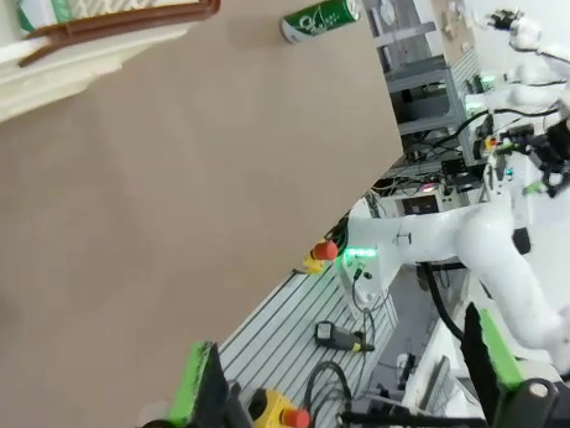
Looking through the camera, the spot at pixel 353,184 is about 34.6 in away.
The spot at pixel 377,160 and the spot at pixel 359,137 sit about 3.7 in from each other.
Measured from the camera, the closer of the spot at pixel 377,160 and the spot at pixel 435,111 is the spot at pixel 377,160.
